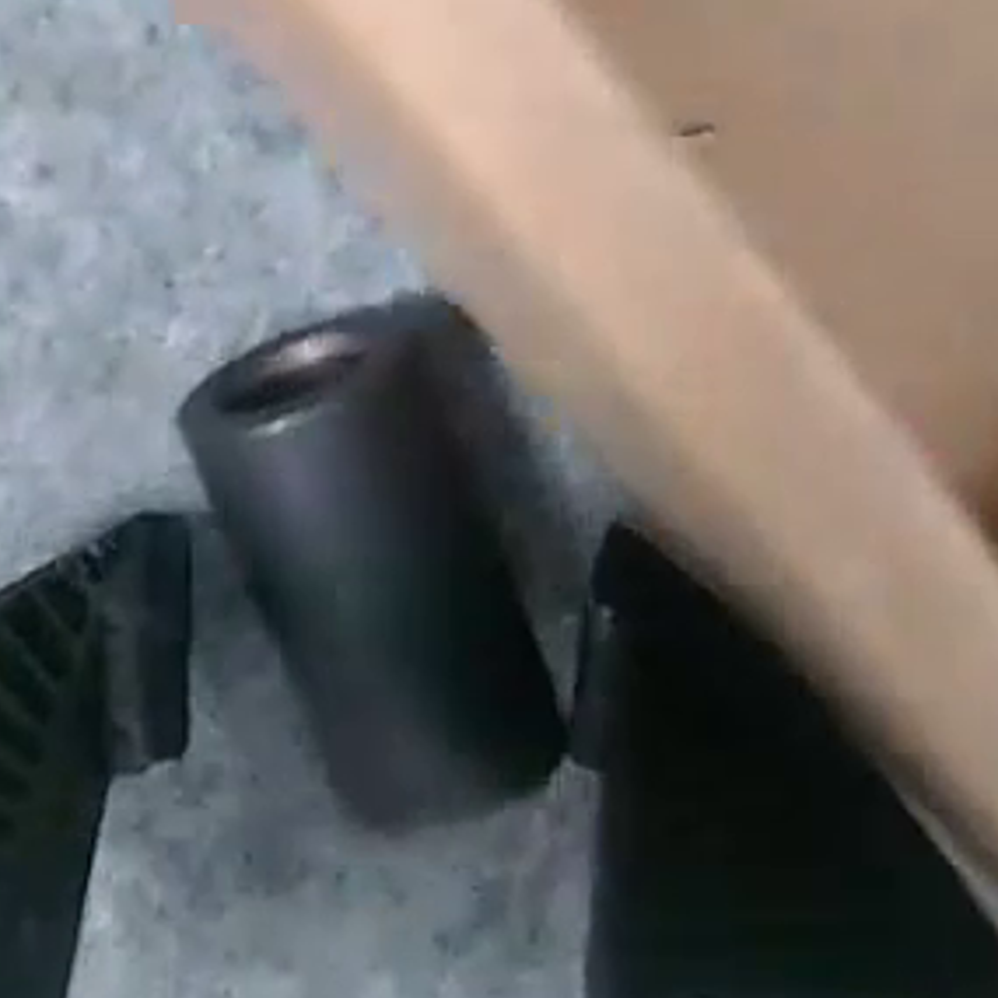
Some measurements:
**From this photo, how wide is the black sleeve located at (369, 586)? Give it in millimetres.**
19 mm

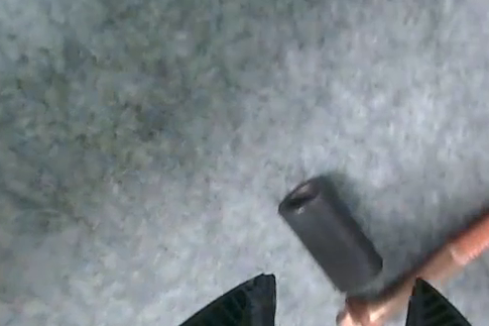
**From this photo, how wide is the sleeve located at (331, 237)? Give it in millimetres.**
18 mm

